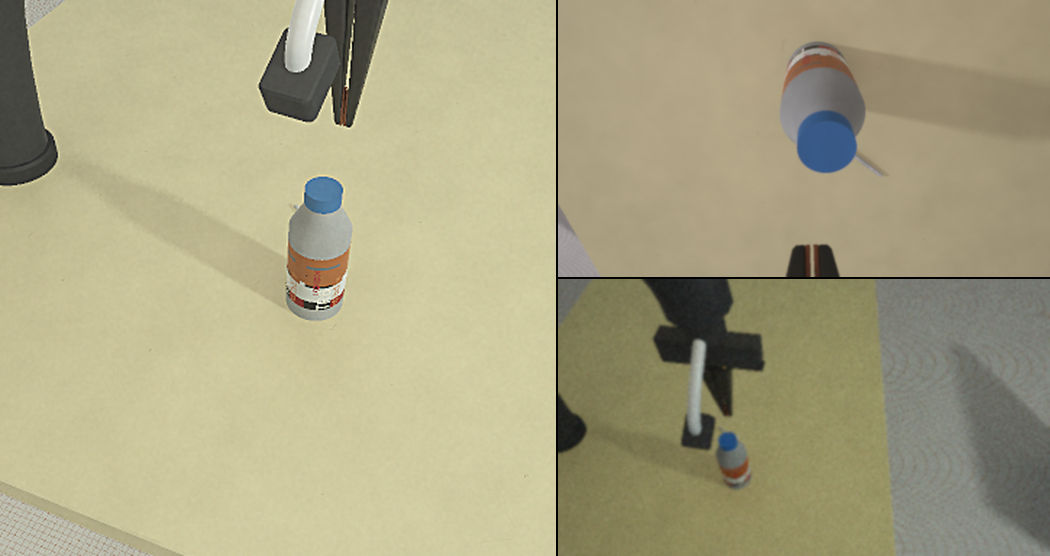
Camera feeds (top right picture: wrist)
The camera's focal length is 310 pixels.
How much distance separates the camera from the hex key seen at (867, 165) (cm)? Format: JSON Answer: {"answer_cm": 31.2}
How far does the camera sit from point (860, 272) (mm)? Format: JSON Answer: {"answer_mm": 393}
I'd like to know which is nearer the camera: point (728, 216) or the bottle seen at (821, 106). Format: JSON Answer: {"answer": "bottle seen at (821, 106)"}
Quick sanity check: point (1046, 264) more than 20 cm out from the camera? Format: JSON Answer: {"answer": true}
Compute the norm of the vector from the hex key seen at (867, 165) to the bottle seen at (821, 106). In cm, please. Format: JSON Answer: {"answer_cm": 16.3}
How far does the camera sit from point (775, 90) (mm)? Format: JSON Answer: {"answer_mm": 279}
